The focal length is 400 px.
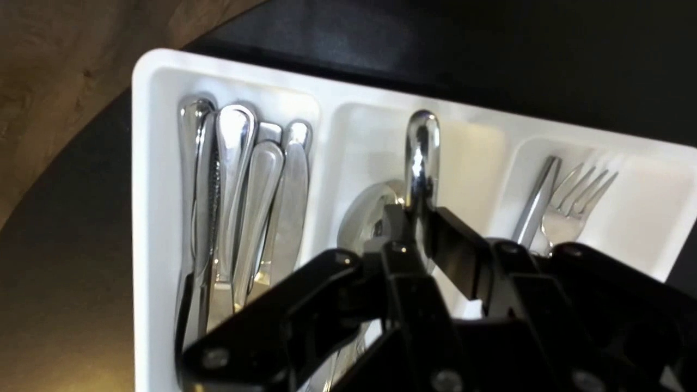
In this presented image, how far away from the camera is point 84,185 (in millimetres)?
268

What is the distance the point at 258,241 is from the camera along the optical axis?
25.7cm

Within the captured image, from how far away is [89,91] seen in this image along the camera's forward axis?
1.03m

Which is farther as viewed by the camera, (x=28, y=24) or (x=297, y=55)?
(x=28, y=24)

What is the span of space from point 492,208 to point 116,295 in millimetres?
271

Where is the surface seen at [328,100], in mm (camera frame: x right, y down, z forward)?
(-11, -47, 194)

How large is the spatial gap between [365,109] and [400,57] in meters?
0.04

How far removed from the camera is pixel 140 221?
21.8 cm

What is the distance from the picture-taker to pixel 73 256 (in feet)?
0.93

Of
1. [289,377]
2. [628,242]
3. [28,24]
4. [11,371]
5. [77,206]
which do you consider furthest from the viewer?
[28,24]

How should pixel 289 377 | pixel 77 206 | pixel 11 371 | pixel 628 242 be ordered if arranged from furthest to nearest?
pixel 11 371
pixel 77 206
pixel 628 242
pixel 289 377

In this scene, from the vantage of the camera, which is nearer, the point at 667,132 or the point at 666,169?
the point at 666,169

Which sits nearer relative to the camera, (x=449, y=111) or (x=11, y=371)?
(x=449, y=111)

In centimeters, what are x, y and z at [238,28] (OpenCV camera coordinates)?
(-6.5, -9.7, 23.0)

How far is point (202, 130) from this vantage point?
0.23 metres

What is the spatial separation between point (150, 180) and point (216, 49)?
8.6cm

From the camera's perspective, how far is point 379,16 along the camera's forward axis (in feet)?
0.73

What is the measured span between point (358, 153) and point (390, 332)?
16.0 centimetres

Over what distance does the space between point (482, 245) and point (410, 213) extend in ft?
0.15

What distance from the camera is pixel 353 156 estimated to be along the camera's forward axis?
0.24 meters

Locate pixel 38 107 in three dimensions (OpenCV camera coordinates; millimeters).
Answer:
(-822, -235, 1052)

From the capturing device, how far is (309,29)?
0.23 m

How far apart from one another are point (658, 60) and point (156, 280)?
0.32 m
